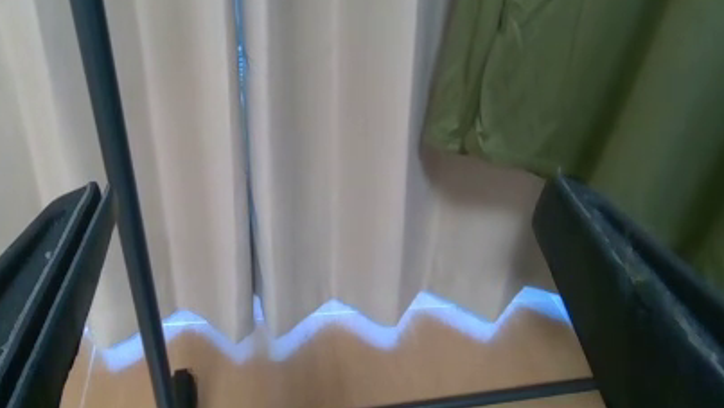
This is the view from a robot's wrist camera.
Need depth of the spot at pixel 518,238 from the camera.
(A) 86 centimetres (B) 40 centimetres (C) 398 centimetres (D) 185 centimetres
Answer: A
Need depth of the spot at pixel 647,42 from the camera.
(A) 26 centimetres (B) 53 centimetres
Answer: B
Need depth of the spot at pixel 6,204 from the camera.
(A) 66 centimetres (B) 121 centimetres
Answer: A
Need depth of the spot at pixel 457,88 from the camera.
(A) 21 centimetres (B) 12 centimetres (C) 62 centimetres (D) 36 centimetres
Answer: C
